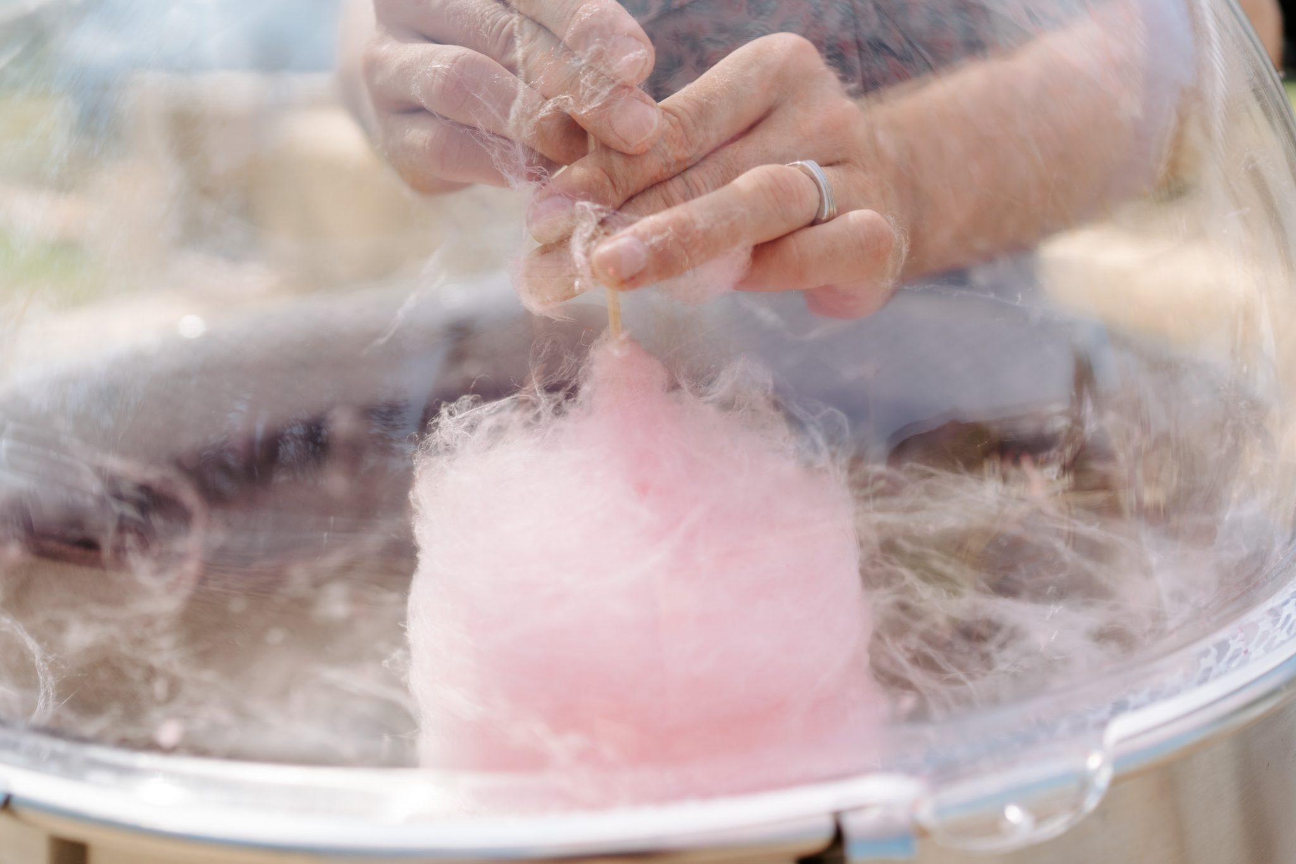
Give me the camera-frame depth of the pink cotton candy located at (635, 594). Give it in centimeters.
Somewhere near 43.1 cm.
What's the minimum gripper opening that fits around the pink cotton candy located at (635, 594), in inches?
Around 5.4 in, I'd say.
